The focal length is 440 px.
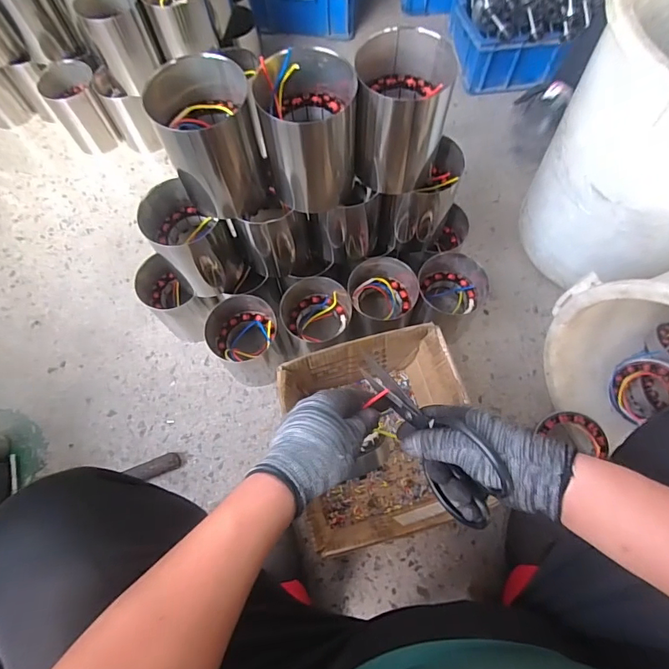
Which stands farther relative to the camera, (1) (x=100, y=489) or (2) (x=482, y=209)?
(2) (x=482, y=209)

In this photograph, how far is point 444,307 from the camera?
3.042 ft

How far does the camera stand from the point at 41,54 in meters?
0.98

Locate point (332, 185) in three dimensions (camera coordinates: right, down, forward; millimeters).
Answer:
(-4, -210, 627)

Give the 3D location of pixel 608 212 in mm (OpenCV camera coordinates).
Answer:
(432, -193, 700)

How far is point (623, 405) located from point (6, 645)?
89.1 centimetres

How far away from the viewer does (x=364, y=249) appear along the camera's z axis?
79.0 cm

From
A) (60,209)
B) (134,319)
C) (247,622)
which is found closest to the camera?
(247,622)

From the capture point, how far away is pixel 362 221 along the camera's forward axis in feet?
2.36

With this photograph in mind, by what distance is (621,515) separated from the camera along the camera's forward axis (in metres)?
0.33

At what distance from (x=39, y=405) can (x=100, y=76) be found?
0.71 m

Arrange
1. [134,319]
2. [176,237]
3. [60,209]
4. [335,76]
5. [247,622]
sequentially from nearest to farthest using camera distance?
[247,622] → [335,76] → [176,237] → [134,319] → [60,209]

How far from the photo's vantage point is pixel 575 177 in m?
0.72

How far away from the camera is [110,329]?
915 mm

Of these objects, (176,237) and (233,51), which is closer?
(176,237)

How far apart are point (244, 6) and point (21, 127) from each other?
64.1 centimetres

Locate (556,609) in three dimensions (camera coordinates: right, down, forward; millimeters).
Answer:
(206, 255, 412)

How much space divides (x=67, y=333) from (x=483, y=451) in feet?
2.86

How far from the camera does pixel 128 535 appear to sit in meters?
0.41

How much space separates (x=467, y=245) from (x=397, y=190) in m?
0.36

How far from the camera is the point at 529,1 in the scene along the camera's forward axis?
97.2 cm

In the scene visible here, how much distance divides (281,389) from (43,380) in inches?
20.14

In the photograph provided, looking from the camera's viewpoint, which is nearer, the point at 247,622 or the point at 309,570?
the point at 247,622
